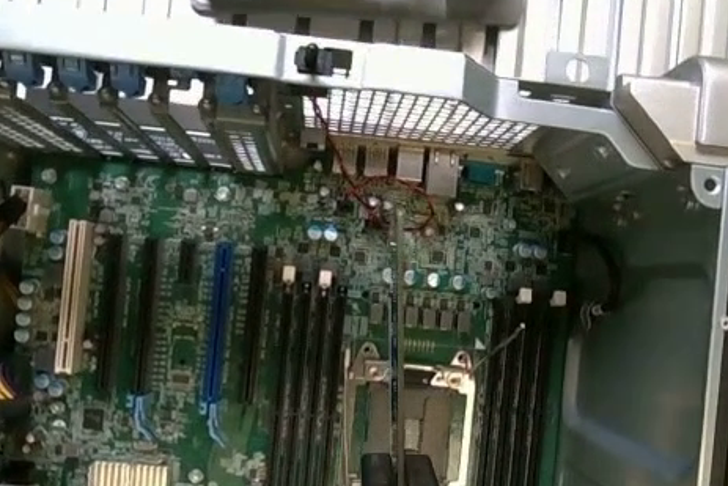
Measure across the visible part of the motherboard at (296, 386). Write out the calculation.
Actual size: about 30.8 cm
Endpoints: (30, 385), (555, 387)
Size in pixels = sqrt((555 - 30)^2 + (387 - 385)^2) = 525 px
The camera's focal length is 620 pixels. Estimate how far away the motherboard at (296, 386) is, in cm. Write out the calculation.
Depth = focal length * actual size / size in pixels = 620 * 30.8 / 525 = 36.4 cm
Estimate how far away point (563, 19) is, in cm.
39.5
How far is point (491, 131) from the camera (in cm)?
30.8
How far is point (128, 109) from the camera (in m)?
0.260
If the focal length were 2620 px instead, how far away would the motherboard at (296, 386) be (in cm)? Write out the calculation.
Depth = focal length * actual size / size in pixels = 2620 * 30.8 / 525 = 153.7 cm
